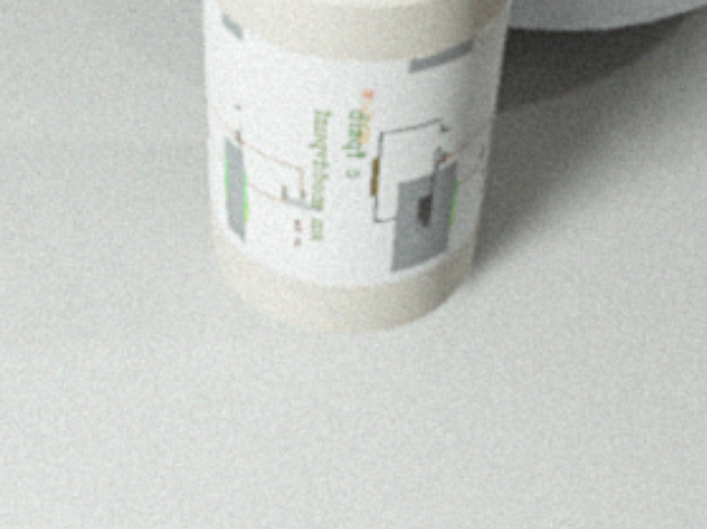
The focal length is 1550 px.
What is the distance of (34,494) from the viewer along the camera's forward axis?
0.295 meters

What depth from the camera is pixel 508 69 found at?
1.278 ft

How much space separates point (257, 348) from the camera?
323 millimetres

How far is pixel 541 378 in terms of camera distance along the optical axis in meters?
0.321

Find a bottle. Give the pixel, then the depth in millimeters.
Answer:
[356, 16], 266 millimeters

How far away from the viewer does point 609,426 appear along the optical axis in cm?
31.3
